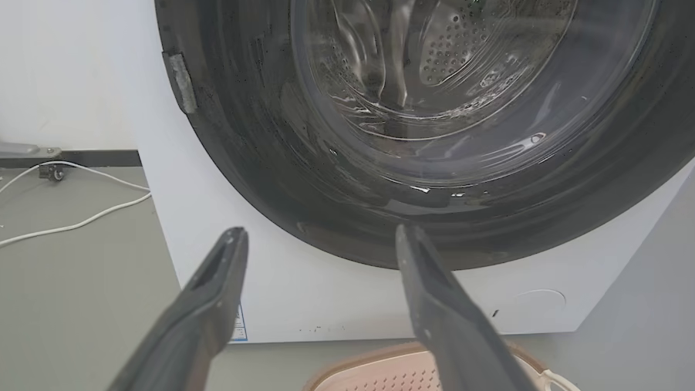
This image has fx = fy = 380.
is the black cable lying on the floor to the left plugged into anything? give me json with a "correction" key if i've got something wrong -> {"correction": "the cable on the floor at the left is white, not black"}
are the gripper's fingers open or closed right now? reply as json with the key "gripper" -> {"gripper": "open"}
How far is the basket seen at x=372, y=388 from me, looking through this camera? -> about 468 millimetres
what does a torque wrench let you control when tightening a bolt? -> how tight it gets
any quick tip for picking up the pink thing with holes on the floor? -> grip it by the rim
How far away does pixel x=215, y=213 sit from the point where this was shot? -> about 425 millimetres
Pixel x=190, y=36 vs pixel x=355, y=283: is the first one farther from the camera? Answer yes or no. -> no
